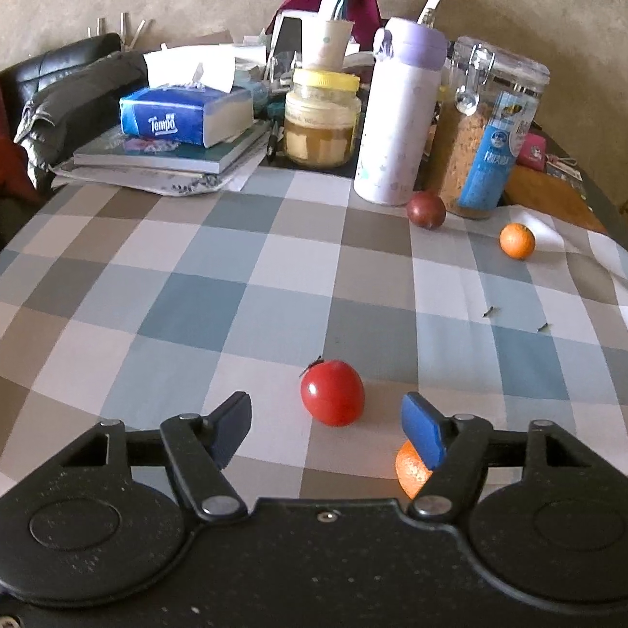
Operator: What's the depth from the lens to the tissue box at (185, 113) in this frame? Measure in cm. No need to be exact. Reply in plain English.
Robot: From where the picture was taken, the tissue box at (185, 113) is about 35cm away.
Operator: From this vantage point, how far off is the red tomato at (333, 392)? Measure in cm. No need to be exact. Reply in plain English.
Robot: From where the picture was taken, the red tomato at (333, 392) is about 19cm away.
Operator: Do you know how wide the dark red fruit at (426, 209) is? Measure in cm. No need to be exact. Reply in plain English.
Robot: The dark red fruit at (426, 209) is roughly 4cm across.
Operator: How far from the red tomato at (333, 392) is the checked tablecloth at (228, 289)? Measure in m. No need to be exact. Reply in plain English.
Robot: The 3D distance between the checked tablecloth at (228, 289) and the red tomato at (333, 392) comes to 0.12m.
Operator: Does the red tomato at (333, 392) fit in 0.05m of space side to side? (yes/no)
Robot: Yes
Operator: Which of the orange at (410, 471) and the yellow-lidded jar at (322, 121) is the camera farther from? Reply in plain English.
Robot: Seen from the camera, of the orange at (410, 471) and the yellow-lidded jar at (322, 121) the further one is the yellow-lidded jar.
